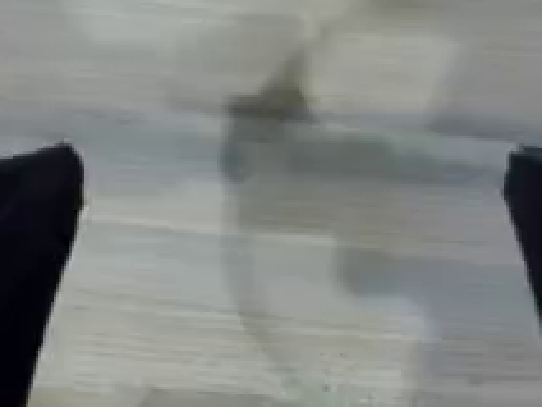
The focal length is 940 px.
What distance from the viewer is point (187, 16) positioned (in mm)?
420

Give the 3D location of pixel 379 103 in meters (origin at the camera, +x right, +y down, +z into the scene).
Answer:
(0.050, -0.046, 0.423)

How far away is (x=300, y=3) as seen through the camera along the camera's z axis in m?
0.416

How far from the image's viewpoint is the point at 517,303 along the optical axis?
1.440ft

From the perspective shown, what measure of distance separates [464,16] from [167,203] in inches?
6.33

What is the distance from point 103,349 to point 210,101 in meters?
0.129

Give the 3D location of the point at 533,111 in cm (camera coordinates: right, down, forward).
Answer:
(11.9, -4.2, 42.0)

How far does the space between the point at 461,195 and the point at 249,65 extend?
0.114 meters

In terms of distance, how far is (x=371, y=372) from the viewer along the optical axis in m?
0.449

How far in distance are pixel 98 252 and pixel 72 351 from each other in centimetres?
5.0

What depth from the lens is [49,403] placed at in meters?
0.460

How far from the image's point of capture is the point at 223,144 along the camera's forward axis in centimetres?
43.1

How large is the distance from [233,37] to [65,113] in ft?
0.282

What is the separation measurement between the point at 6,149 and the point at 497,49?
230mm

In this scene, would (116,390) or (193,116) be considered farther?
(116,390)

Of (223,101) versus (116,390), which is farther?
(116,390)

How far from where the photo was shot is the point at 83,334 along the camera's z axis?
1.485ft

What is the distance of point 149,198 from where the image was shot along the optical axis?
43.8cm

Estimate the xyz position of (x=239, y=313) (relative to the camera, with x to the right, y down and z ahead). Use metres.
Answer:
(-0.015, 0.051, 0.447)

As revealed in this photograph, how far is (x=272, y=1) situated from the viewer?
1.367ft
